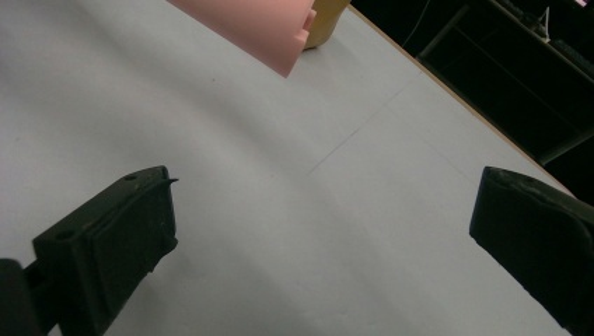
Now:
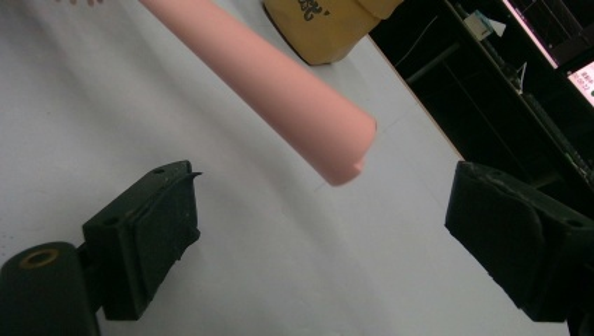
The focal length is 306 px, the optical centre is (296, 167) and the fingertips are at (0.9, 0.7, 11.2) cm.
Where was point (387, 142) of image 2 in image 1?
[389, 115]
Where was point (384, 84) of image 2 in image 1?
[380, 58]
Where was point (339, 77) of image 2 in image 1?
[328, 59]
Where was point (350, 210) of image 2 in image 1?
[351, 188]
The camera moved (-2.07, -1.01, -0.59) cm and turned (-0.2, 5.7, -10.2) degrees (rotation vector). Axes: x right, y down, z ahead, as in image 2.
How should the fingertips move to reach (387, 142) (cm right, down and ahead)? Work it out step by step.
Match in image 1: (389, 115)
Lens distortion: small
Without the rotation = (389, 115) rotated by (0.2, -5.7, 10.2) degrees = (364, 129)
Disparity in x = 364 - 387 = -23 px
Pixels from centre = 364 - 296 = 68 px
Depth = (focal length * move right - pixels from centre * move ahead) / disparity = (306 * (-2.07) - 68 * (-0.59)) / (-23) = (-633.42 - (-40.12)) / (-23) = -593.3 / (-23) = 25.8 cm
Right of the camera = (x - centre x) * depth / focal length = (387 - 296) * 25.8 / 306 = 7.7 cm
Down from the camera = (y - centre y) * depth / focal length = (142 - 167) * 25.8 / 306 = -2.1 cm
Offset = (right, down, depth) - fingertips = (7.7, -2.1, 25.8) - (0.9, 0.7, 11.2) = (6.8, -2.8, 14.6) cm
Would closing now pinch that exact spot? no
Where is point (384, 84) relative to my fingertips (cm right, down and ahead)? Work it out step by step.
Match in image 1: (380, 58)
Lens distortion: small
Without the rotation = (380, 58) rotated by (0.2, -5.7, 10.2) degrees = (366, 73)
Disparity in x = 366 - 384 = -18 px
Pixels from centre = 366 - 296 = 70 px
Depth = (focal length * move right - pixels from centre * move ahead) / disparity = (306 * (-2.07) - 70 * (-0.59)) / (-18) = (-633.42 - (-41.3)) / (-18) = -592.12 / (-18) = 32.9 cm
Right of the camera = (x - centre x) * depth / focal length = (384 - 296) * 32.9 / 306 = 9.5 cm
Down from the camera = (y - centre y) * depth / focal length = (84 - 167) * 32.9 / 306 = -8.9 cm
Offset = (right, down, depth) - fingertips = (9.5, -8.9, 32.9) - (0.9, 0.7, 11.2) = (8.6, -9.6, 21.7) cm
Would closing now pinch that exact spot? no
